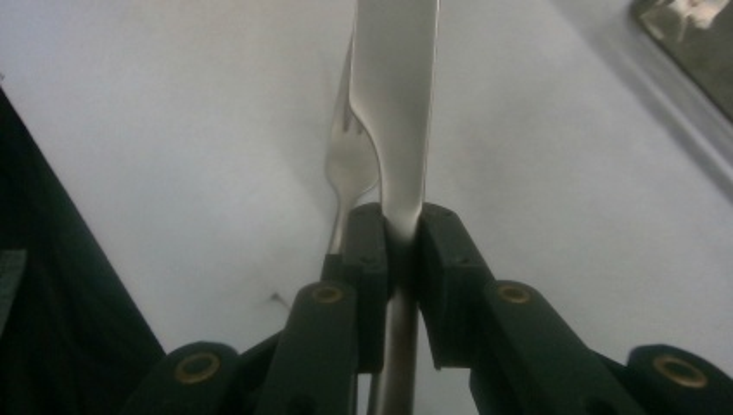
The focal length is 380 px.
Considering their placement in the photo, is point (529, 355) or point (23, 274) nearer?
point (529, 355)

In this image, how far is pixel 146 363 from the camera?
0.150 metres

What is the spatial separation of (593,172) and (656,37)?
2.65 inches

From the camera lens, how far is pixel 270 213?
5.97 inches

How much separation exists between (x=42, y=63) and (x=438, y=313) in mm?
192

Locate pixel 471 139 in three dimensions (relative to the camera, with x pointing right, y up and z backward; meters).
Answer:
(0.044, 0.029, -0.159)

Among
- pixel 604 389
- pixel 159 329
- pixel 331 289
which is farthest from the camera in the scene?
pixel 159 329

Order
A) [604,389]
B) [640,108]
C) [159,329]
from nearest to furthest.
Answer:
[604,389] < [159,329] < [640,108]

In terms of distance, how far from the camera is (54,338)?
0.158 m

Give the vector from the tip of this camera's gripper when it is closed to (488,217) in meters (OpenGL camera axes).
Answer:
(0.041, 0.003, -0.041)

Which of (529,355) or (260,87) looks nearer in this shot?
(529,355)

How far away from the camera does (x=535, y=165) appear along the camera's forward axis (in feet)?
0.518

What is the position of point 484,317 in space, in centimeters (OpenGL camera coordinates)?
(2.1, -2.0, -6.7)

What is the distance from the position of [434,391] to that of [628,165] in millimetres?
124

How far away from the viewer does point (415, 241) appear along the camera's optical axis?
9.1cm

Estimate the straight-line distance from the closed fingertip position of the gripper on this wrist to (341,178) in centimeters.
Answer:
4.9

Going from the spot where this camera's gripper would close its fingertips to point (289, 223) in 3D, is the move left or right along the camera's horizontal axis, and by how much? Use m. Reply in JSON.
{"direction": "left", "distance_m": 0.039}

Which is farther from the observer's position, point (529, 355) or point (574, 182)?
point (574, 182)

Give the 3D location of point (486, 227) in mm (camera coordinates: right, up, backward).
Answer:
(49, -8, -153)

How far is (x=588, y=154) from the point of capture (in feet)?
0.523

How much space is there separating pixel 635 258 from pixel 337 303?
0.145 meters

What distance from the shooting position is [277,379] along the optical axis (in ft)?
0.159

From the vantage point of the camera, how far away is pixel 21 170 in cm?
15.7

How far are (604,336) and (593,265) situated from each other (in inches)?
1.09

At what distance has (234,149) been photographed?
155 mm

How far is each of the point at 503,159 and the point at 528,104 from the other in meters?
0.028

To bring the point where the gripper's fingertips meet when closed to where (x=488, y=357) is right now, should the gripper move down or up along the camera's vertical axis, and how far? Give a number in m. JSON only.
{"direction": "down", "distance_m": 0.019}
